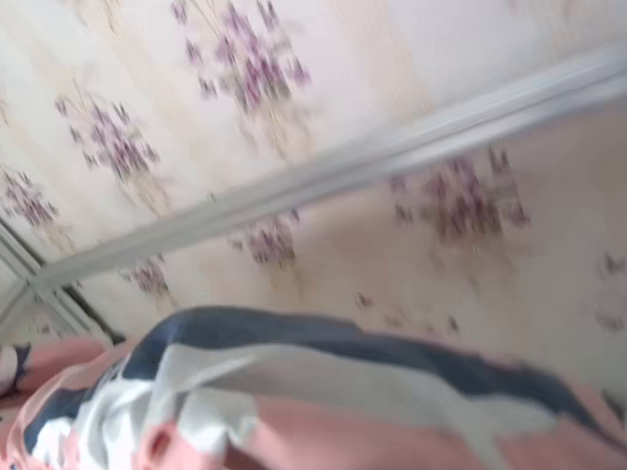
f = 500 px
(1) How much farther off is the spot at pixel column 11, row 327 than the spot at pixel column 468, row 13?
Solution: 0.32 m
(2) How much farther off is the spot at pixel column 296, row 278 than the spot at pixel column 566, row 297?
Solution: 0.09 m
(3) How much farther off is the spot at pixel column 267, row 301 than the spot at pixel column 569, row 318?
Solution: 0.11 m
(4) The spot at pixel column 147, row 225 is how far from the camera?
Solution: 0.65 m
